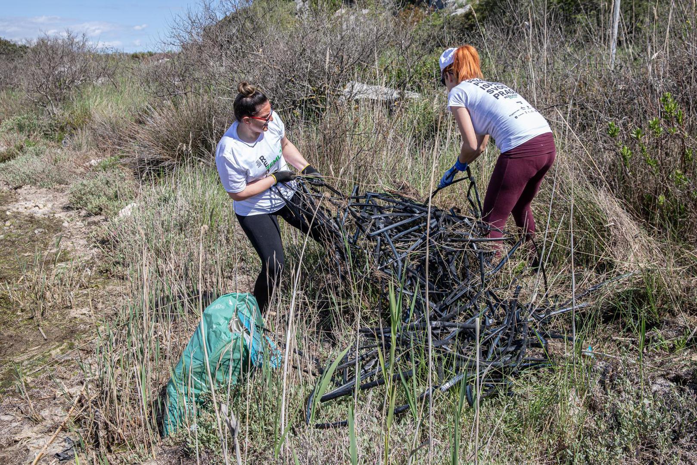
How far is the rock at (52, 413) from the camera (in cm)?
252.3
